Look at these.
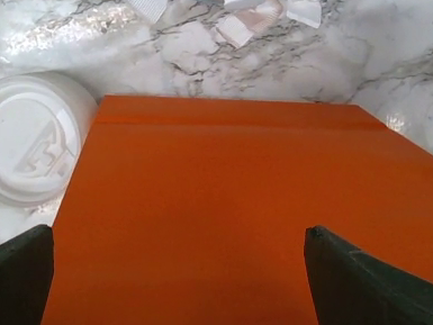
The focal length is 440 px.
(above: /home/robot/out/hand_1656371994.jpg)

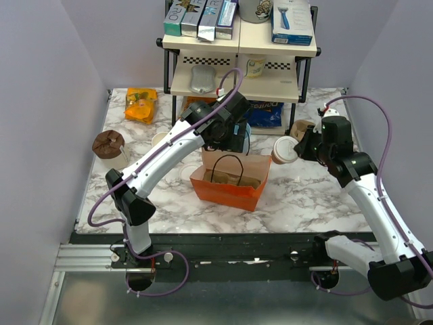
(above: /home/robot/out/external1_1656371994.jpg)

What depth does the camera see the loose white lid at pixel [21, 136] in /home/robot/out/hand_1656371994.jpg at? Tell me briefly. The depth is 32.7 centimetres.
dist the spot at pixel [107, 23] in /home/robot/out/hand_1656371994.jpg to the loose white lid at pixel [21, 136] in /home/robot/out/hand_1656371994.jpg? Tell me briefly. My estimate is 11.2 centimetres.
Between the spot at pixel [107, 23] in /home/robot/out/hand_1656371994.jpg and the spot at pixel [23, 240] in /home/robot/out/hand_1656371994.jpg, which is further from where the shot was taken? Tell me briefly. The spot at pixel [107, 23] in /home/robot/out/hand_1656371994.jpg is farther.
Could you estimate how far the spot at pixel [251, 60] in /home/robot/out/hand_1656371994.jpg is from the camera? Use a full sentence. The camera is 36.9 centimetres from the spot at pixel [251, 60] in /home/robot/out/hand_1656371994.jpg.
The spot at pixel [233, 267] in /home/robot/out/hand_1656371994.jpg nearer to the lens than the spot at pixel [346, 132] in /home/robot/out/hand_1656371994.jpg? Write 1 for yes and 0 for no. 1
